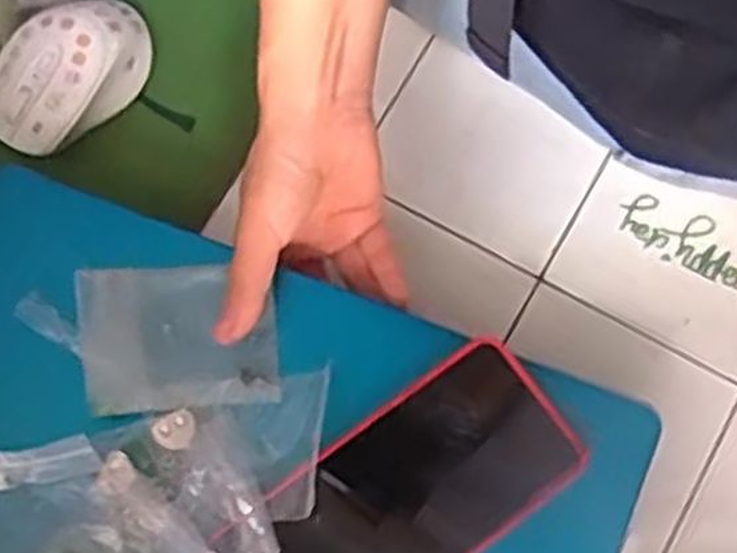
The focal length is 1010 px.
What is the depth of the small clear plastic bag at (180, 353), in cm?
47.0
